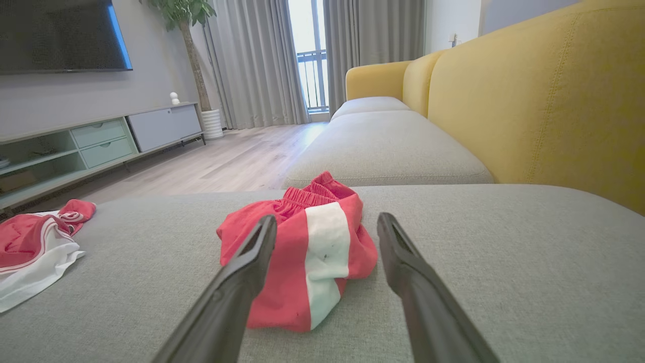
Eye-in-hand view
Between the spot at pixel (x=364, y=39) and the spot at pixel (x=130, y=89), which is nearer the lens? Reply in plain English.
Closer: the spot at pixel (x=130, y=89)
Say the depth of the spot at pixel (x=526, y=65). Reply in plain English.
I'd estimate 0.513 m.
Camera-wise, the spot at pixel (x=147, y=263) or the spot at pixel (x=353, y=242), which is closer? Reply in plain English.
The spot at pixel (x=353, y=242) is nearer the lens.
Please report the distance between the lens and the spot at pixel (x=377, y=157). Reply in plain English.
0.692 m.
